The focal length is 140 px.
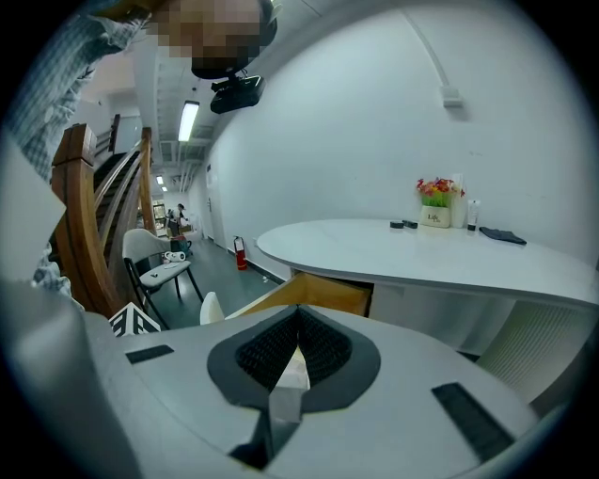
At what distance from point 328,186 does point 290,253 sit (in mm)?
675

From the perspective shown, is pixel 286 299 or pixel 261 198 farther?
pixel 261 198

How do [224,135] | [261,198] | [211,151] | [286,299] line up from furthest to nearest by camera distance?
[211,151], [224,135], [261,198], [286,299]

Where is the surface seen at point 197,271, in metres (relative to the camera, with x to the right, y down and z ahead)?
(-1.622, 0.519, 1.979)

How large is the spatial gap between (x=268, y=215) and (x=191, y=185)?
497.9cm

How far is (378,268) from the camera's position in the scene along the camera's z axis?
18.9 centimetres

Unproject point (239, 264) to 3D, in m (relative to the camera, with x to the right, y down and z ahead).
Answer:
(-0.855, 0.363, 1.927)

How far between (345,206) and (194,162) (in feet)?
15.050

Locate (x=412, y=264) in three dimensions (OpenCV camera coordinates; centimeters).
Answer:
(17.4, 4.0, 18.4)

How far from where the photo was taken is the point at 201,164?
341.1cm

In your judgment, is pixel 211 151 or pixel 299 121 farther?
pixel 211 151

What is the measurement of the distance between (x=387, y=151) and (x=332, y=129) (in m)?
0.365

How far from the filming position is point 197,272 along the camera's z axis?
193.2cm

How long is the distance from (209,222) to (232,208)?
2.212m

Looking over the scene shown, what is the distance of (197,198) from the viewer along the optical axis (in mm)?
4200

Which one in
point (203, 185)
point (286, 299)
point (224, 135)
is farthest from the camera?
point (203, 185)

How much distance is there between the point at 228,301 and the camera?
1306mm

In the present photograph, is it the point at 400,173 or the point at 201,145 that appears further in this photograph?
the point at 201,145

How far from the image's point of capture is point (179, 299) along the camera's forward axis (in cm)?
126.3

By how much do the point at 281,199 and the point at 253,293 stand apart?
101.1 centimetres

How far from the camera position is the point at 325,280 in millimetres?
405

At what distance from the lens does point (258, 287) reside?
1.543 meters

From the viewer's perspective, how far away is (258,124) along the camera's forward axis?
1.192 metres
